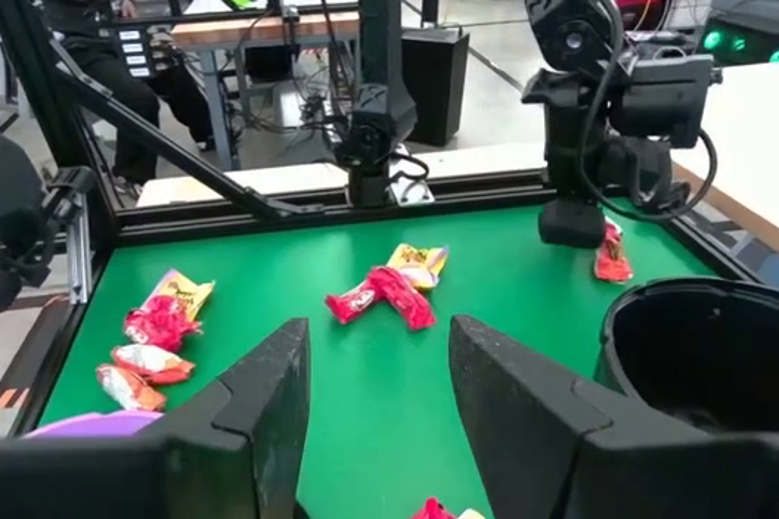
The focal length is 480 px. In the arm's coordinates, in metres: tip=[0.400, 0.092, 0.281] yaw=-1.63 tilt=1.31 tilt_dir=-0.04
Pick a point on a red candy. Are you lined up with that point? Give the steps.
Red candy: at (157, 325)
Spot straight below the gripper: below the image
Offset right in the image ~ -0.206 m
Offset up in the image ~ 0.282 m
Image right, in the arm's axes = (cos(yaw), sin(yaw)) = (cos(-1.63), sin(-1.63)) = (-0.059, -0.998)
Image up, in the arm's axes = (-sin(yaw), cos(yaw)) = (0.998, -0.059)
Move = offset right * image right + offset up * image up = -0.206 * (-0.059, -0.998) + 0.282 * (0.998, -0.059) = (0.294, 0.189) m
Target = tip + move = (0.400, 0.092) + (0.294, 0.189) = (0.694, 0.281) m
Distance to move = sqrt(0.294**2 + 0.189**2) = 0.350 m
Lined up (within 0.02 m)? 0.350 >= 0.02, so no
